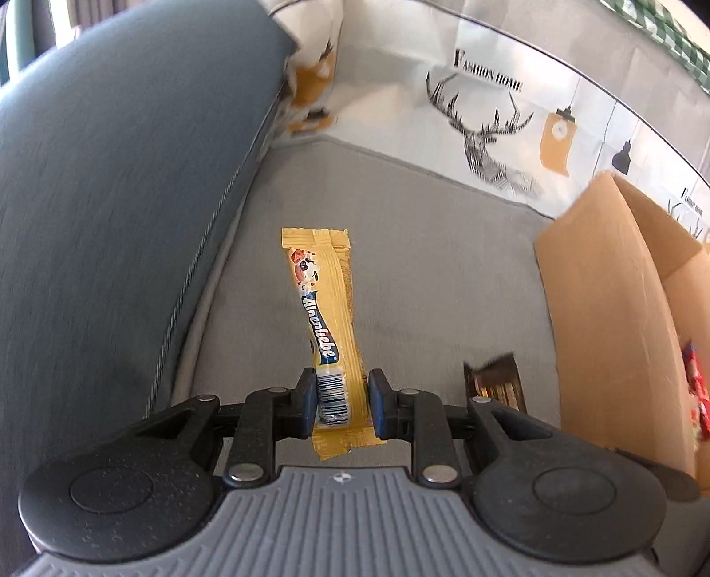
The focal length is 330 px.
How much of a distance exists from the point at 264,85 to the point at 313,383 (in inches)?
10.57

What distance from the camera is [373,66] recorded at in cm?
36.8

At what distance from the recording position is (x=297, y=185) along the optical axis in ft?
0.964

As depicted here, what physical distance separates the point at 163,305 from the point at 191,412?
100 millimetres

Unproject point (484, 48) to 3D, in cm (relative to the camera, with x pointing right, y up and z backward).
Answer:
(20.0, 35.7, -34.1)

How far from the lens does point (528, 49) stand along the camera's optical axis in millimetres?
327

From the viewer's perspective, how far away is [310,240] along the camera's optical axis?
0.534ft

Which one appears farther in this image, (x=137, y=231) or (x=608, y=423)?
(x=608, y=423)

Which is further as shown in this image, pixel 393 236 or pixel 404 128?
pixel 404 128

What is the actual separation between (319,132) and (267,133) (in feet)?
0.189

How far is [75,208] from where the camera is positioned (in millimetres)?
89

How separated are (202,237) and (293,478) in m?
0.188

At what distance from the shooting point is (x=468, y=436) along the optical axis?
89mm

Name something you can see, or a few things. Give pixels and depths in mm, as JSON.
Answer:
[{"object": "box wall", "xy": [608, 302], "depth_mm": 208}, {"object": "grey sofa seat", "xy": [422, 266], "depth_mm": 277}, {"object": "dark blue sofa armrest", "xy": [111, 200], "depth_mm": 105}, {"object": "yellow Alpenliebe candy stick", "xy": [324, 315], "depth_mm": 149}]

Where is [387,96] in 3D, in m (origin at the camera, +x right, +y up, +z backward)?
(0.058, 0.277, -0.391)

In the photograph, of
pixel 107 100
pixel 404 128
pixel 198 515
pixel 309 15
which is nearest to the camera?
pixel 198 515

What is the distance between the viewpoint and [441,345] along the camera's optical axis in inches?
9.61

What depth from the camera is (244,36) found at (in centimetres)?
19.7
